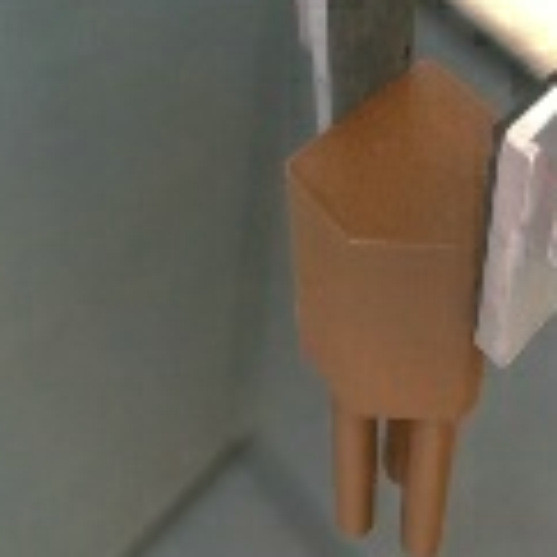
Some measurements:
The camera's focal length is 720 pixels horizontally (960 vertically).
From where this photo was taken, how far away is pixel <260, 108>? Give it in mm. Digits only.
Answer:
420
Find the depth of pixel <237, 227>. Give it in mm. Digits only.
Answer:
415
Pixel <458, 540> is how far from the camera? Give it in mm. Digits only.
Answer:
342
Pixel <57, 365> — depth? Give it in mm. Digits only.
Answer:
365
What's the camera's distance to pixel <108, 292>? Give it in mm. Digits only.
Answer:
378
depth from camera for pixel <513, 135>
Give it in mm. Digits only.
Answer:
105
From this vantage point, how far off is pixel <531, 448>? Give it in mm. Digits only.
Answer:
328
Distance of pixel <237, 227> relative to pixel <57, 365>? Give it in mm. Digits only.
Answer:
111
